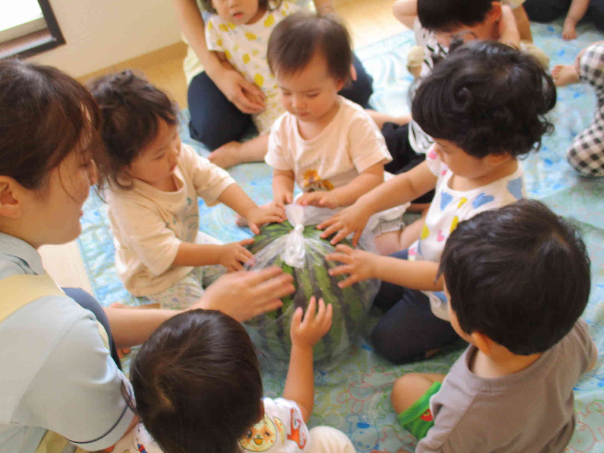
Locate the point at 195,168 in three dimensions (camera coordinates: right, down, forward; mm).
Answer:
(-303, -163, 1354)

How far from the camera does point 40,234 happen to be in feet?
2.69

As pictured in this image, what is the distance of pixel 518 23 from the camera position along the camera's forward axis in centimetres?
189

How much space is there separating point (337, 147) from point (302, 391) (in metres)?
0.64

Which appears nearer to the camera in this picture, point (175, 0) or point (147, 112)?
point (147, 112)

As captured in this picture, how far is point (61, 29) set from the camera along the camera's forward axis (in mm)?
2381

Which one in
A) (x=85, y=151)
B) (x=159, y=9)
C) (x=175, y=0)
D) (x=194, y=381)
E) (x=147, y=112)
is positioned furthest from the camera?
(x=159, y=9)

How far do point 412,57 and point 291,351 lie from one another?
1385 mm

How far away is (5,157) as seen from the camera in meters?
0.69

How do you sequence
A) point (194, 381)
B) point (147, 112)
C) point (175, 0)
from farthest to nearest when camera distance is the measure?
point (175, 0), point (147, 112), point (194, 381)

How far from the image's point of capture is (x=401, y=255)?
1.31 metres

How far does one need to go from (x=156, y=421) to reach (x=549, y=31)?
88.2 inches

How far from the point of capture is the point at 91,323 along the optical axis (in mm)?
775

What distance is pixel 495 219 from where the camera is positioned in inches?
27.6

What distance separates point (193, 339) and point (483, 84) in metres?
0.67

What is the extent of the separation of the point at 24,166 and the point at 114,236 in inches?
24.2

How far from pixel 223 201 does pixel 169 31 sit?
1607 millimetres

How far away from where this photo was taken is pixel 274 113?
183cm

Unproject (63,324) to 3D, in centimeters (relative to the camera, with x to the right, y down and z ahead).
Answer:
(-36, 15, 72)

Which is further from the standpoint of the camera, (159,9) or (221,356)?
(159,9)

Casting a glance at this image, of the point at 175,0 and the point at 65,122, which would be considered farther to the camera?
the point at 175,0

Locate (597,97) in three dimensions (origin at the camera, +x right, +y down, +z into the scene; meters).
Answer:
(0.98, -0.43, 1.59)

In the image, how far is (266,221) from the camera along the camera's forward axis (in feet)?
4.05
